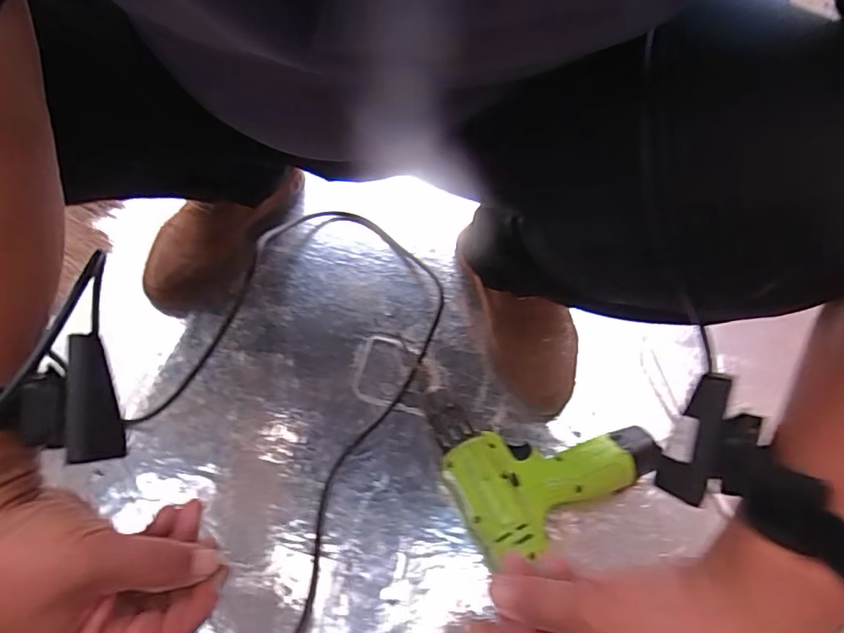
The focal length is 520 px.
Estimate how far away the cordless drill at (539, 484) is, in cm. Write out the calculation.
Opposite edges: (441, 461), (658, 459)
True size ≈ 21.4 cm
Size in pixels = √((658 - 441)² + (461 - 459)²) = 217 px
Distance from the camera = focal length × true size / size in pixels = 520 × 21.4 / 217 = 51.3 cm
